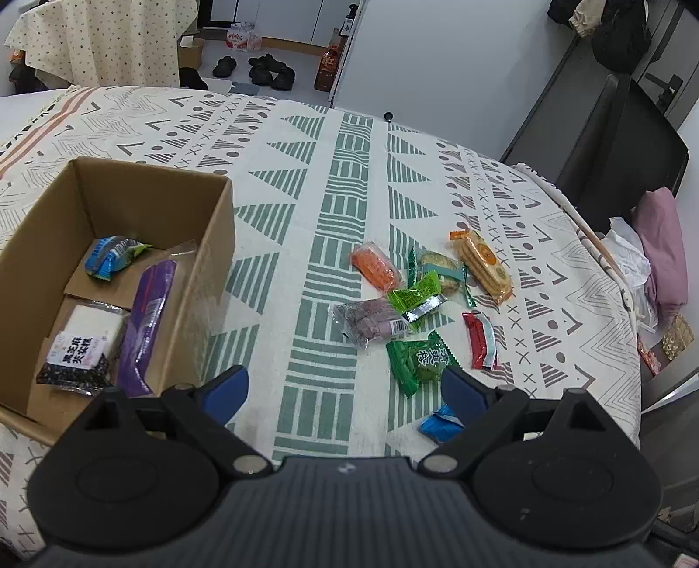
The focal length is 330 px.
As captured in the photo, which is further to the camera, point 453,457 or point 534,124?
point 534,124

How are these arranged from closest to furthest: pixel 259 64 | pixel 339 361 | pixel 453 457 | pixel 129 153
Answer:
pixel 453 457, pixel 339 361, pixel 129 153, pixel 259 64

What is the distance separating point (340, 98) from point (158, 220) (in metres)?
1.383

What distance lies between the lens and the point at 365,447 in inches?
8.62

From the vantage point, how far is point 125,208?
220 mm

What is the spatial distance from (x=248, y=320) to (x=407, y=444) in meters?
0.159

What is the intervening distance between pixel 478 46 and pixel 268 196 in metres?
1.325

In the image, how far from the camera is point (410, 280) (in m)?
0.326

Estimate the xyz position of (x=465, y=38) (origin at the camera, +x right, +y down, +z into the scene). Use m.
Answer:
(0.506, -1.068, 0.996)

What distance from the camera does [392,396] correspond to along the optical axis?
0.247m

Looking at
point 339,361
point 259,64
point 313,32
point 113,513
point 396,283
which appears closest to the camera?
point 113,513

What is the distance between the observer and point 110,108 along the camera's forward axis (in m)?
0.399

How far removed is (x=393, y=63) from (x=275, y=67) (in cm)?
77.4

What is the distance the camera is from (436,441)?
23.2 cm

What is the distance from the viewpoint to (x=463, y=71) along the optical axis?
3.704ft

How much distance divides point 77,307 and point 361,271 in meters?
0.259

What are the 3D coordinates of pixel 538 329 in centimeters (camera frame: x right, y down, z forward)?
(22.9, 4.6, 33.9)

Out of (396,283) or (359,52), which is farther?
(359,52)

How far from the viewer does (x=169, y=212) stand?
0.227 m

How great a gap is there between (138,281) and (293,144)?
11.79 inches

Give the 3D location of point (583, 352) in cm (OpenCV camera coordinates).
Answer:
(30.9, 8.0, 33.5)

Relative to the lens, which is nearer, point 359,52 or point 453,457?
point 453,457

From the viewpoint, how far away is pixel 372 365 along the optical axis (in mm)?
260
